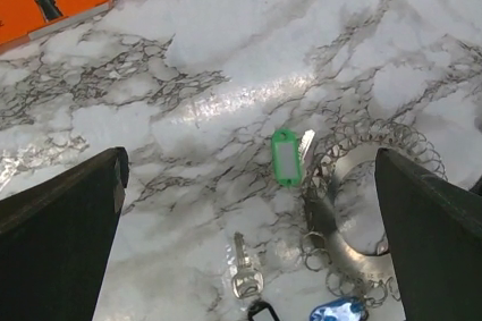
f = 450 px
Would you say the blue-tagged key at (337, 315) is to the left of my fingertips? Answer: No
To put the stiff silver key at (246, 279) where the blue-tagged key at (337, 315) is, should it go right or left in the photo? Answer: Right
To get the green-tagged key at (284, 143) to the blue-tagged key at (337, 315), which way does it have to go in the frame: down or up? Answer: Down
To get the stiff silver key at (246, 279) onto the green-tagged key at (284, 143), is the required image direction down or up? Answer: Up
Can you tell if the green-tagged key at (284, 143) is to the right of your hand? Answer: Yes
